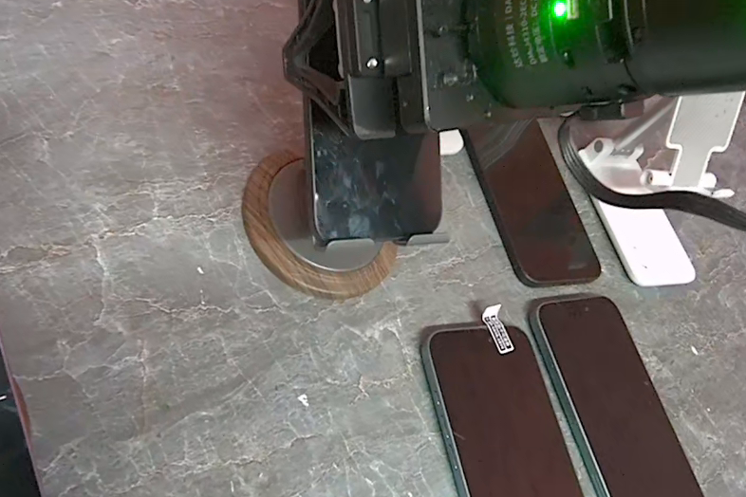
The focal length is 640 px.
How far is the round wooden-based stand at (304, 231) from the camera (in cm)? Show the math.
True size ≈ 8.9 cm
Edge pixels: (248, 179), (368, 290)
Apparent size = √((368 − 248)² + (290 − 179)²) = 163 px
Depth = focal length × true size ÷ apparent size = 640 × 8.9 ÷ 163 = 34.9 cm
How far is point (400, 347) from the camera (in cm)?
35.0
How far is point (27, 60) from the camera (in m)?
0.351
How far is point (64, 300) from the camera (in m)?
0.292
